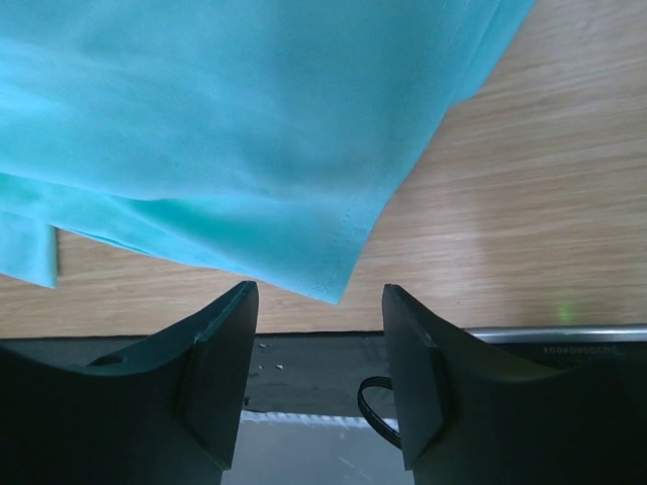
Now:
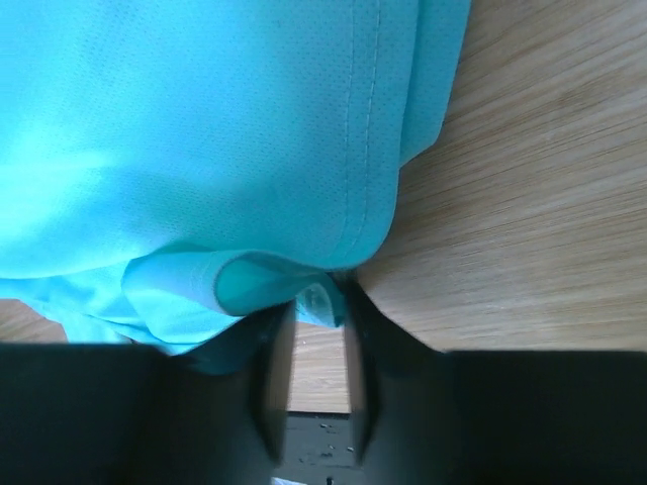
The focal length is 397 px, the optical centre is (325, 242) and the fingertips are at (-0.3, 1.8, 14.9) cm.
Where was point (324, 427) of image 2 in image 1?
[261, 347]
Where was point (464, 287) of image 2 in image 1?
[435, 221]
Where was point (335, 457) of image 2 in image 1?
[261, 375]
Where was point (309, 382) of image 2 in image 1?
[264, 303]
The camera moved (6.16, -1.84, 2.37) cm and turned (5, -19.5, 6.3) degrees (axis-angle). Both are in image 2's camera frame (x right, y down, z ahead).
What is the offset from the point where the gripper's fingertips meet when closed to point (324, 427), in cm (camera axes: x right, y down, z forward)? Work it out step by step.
Match in image 1: (261, 347)
Lens distortion: small
Corrected for the turn = (261, 347) rotated by (-5, 19.5, -6.3) degrees = (412, 385)
Shift in x = 412 - 324 = 88 px
Pixels from centre = 412 - 325 = 87 px
Depth = (focal length * move right - pixels from centre * move ahead) / shift = (397 * 6.16 - 87 * 2.37) / 88 = (2445.52 - 206.19) / 88 = 2239.33 / 88 = 25.4 cm
Right of the camera = (x - centre x) * depth / focal length = (324 - 325) * 25.4 / 397 = -0.1 cm
Down from the camera = (y - centre y) * depth / focal length = (427 - 242) * 25.4 / 397 = 11.8 cm
Offset = (right, down, depth) - fingertips = (-0.1, 11.8, 25.4) - (-0.3, 1.8, 14.9) = (0.2, 10.0, 10.5) cm
Between the fingers? no
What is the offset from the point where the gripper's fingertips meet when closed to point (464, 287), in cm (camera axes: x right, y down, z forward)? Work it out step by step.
Match in image 1: (435, 221)
Lens distortion: small
Corrected for the turn = (435, 221) rotated by (-5, 19.5, -6.3) degrees = (600, 233)
Shift in x = 600 - 464 = 136 px
Pixels from centre = 600 - 325 = 275 px
Depth = (focal length * move right - pixels from centre * move ahead) / shift = (397 * 6.16 - 275 * 2.37) / 136 = (2445.52 - 651.75) / 136 = 1793.77 / 136 = 13.2 cm
Right of the camera = (x - centre x) * depth / focal length = (464 - 325) * 13.2 / 397 = 4.6 cm
Down from the camera = (y - centre y) * depth / focal length = (287 - 242) * 13.2 / 397 = 1.5 cm
Offset = (right, down, depth) - fingertips = (4.6, 1.5, 13.2) - (-0.3, 1.8, 14.9) = (4.9, -0.3, -1.7) cm
Between the fingers? maybe
